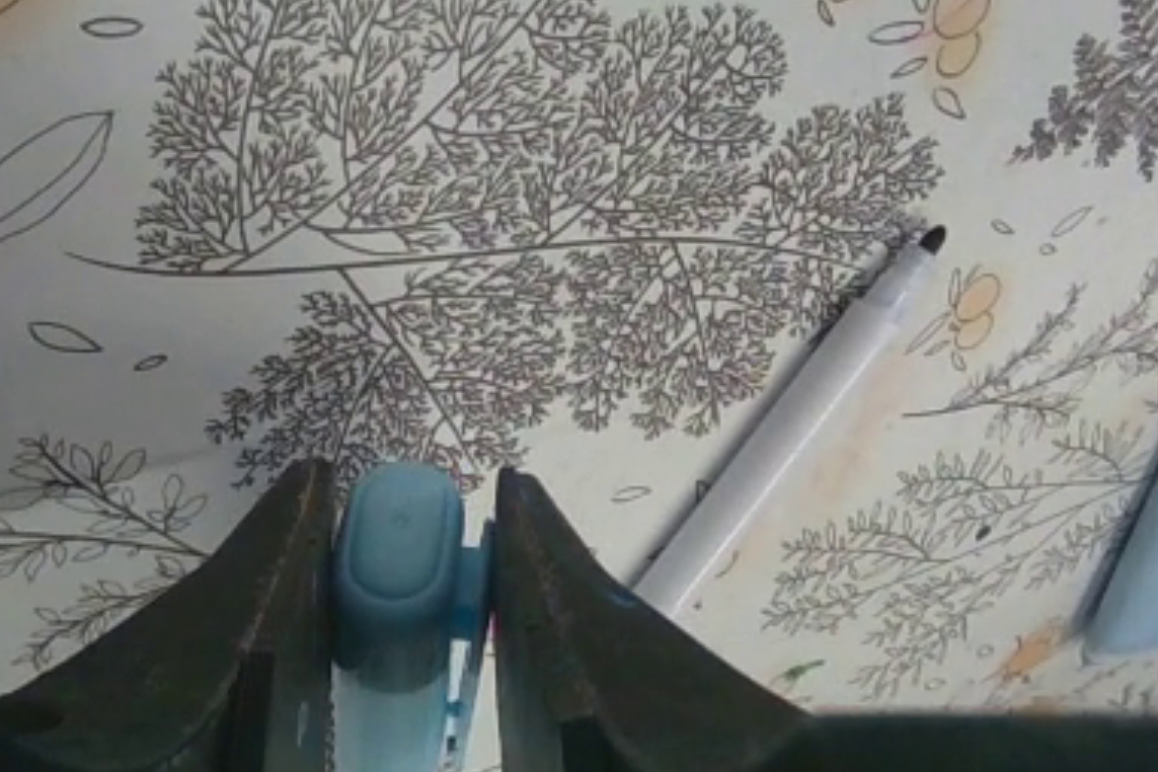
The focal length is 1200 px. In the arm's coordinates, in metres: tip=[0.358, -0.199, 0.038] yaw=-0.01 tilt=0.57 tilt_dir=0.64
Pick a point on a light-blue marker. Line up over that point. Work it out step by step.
Light-blue marker: at (408, 591)
Where the gripper would land: (350, 417)
Offset right in the image ≈ -0.010 m, ignoring height (the point only appears right of the landing spot because of the viewpoint)
Offset up in the image ≈ 0.005 m, ignoring height (the point only appears below the landing spot because of the viewpoint)
Image right, in the arm's axes = (cos(yaw), sin(yaw)) = (cos(-0.01), sin(-0.01)) = (1.000, -0.010)
Image up, in the arm's axes = (-sin(yaw), cos(yaw)) = (0.010, 1.000)
Move = offset right × image right + offset up × image up = -0.010 × (1.000, -0.010) + 0.005 × (0.010, 1.000) = (-0.010, 0.005) m
Target = tip + move = (0.358, -0.199) + (-0.010, 0.005) = (0.348, -0.194) m
Distance to move = √((-0.010)² + 0.005²) = 0.011 m
Lined up before the move (within 0.02 m)? 0.011 < 0.02, so yes
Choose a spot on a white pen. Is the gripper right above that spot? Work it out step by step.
White pen: at (700, 545)
Where the gripper would land: (350, 417)
Offset right in the image ≈ 0.061 m
Offset up in the image ≈ -0.042 m
Image right, in the arm's axes = (cos(yaw), sin(yaw)) = (cos(-0.01), sin(-0.01)) = (1.000, -0.010)
Image up, in the arm's axes = (-sin(yaw), cos(yaw)) = (0.010, 1.000)
Move = offset right × image right + offset up × image up = 0.061 × (1.000, -0.010) + (-0.042) × (0.010, 1.000) = (0.061, -0.043) m
Target = tip + move = (0.358, -0.199) + (0.061, -0.043) = (0.419, -0.242) m
Distance to move = √(0.061² + (-0.043)²) = 0.075 m
Lined up (within 0.02 m)? 0.075 ≥ 0.02, so no
